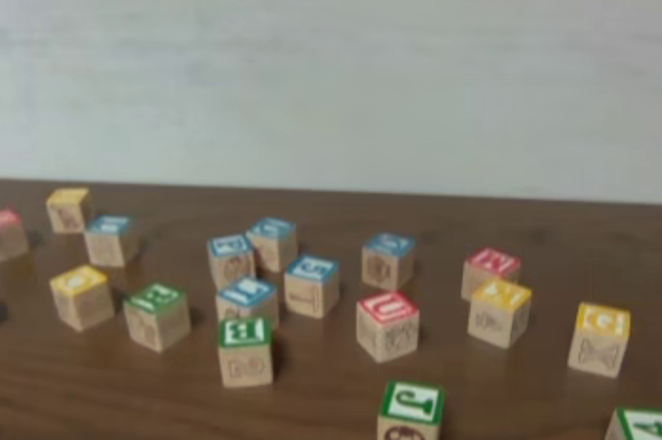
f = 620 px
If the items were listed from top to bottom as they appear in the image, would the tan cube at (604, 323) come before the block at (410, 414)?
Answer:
Yes.
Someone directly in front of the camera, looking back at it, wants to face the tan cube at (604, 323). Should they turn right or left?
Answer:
Left.
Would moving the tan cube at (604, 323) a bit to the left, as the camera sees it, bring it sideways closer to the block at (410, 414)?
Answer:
Yes.
